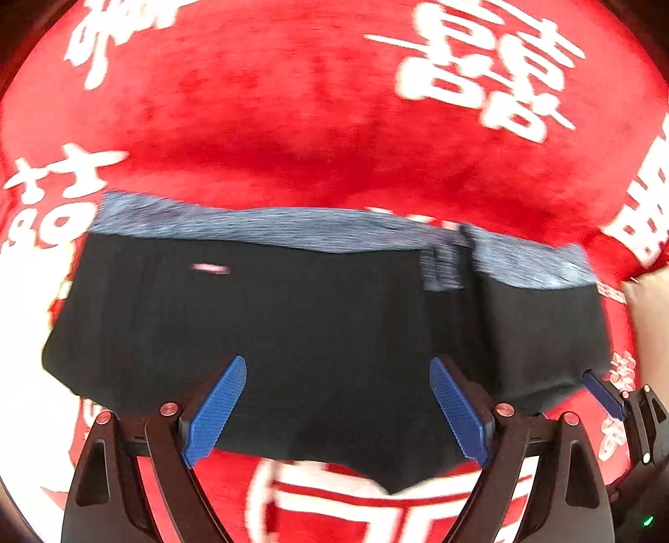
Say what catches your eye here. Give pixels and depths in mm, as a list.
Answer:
- black pants (293, 334): 155 mm
- heathered blue-grey waistband (272, 228): 161 mm

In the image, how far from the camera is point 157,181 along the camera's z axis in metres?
0.194

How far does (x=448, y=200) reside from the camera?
9.01 inches

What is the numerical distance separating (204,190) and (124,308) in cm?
12.4

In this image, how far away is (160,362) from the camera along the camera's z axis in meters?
0.129

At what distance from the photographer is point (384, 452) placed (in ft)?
0.431

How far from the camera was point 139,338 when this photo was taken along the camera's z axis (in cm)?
13.0

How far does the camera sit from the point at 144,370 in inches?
4.90

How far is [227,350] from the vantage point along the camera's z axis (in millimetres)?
142

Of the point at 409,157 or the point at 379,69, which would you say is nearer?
the point at 379,69

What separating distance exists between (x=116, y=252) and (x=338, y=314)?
173 millimetres

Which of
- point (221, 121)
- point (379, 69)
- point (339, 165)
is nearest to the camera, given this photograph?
point (379, 69)

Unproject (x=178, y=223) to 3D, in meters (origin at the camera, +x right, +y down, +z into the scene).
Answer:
(-0.110, -0.042, 0.152)

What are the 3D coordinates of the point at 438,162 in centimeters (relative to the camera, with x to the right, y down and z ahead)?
(8.6, -10.3, 19.1)

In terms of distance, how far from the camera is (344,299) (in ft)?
0.549

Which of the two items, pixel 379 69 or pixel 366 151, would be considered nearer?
pixel 379 69

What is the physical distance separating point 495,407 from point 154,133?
303 mm

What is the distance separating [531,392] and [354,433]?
14.6 centimetres
